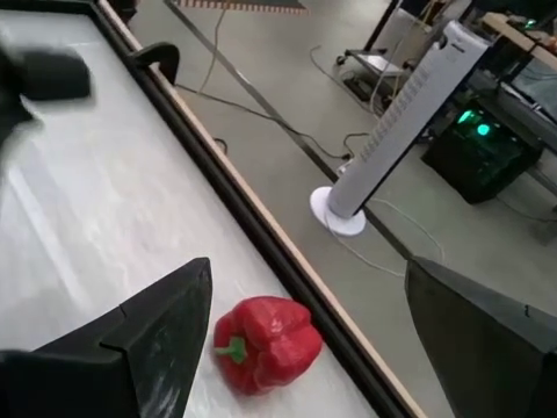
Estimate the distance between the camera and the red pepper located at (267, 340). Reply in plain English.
I'd estimate 0.28 metres.
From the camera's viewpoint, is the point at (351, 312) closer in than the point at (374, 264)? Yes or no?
Yes
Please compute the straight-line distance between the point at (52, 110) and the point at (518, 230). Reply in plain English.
It comes to 2.93 metres.
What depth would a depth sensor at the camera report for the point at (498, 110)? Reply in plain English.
Depth: 2.43 metres.
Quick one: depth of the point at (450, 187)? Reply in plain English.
Depth: 2.68 metres.
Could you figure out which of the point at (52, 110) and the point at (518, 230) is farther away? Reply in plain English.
The point at (518, 230) is the more distant one.
